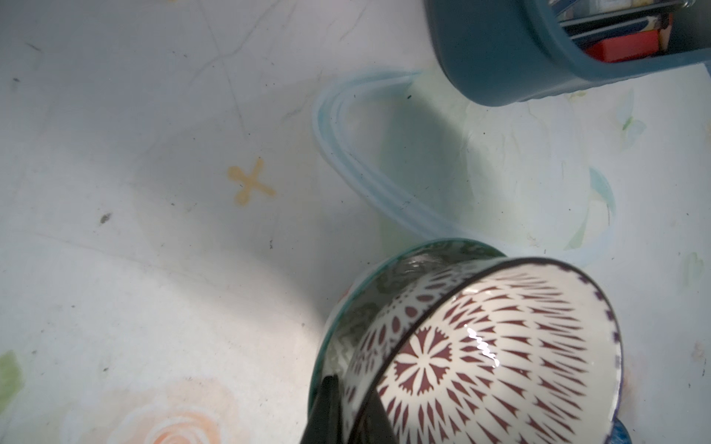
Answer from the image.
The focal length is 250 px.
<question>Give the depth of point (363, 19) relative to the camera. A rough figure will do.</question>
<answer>Looks like 14 centimeters.</answer>
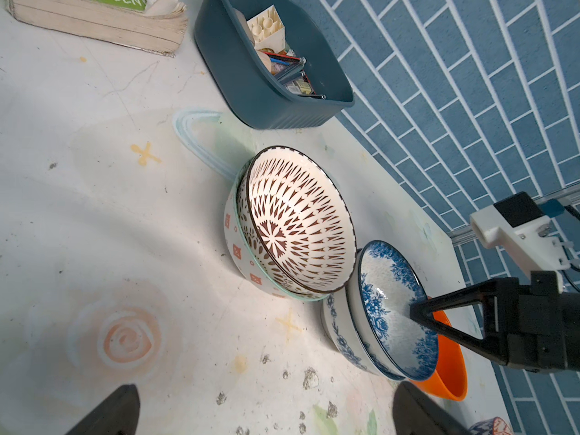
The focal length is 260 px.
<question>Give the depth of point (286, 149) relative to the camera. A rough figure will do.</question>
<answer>Looks like 22 centimeters.</answer>
